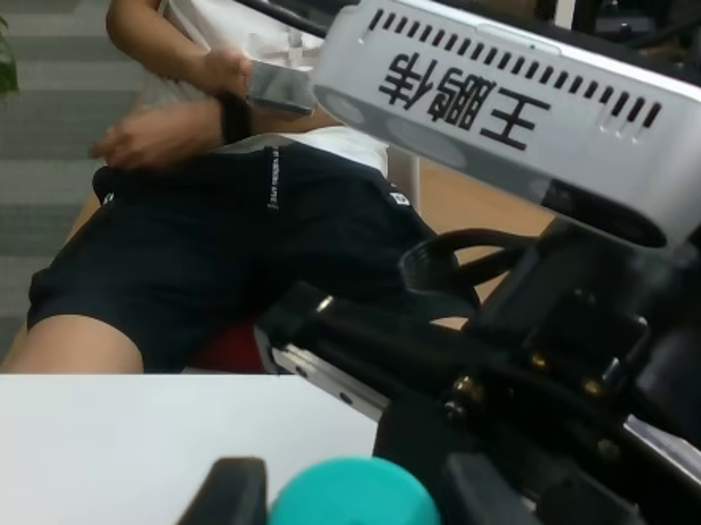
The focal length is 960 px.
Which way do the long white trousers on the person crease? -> They're dark shorts, not long white trousers.
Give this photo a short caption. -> Robot equipment facing a seated person
Farther one, the spot at pixel (333,152) or the spot at pixel (651,201)? -> The spot at pixel (333,152)
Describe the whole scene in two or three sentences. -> A person in a white top and dark shorts sits beyond a white tabletop, with their head out of view. Black mechanical equipment and a silver device with upside-down Chinese characters fill the right side. At the bottom edge, a rounded teal object sits between two dark gripper fingers.
When you look at this picture and think about how far things are from the camera, which would you say is nearer, the seated person at (257,223) or the spot at pixel (86,456)? -> The spot at pixel (86,456)
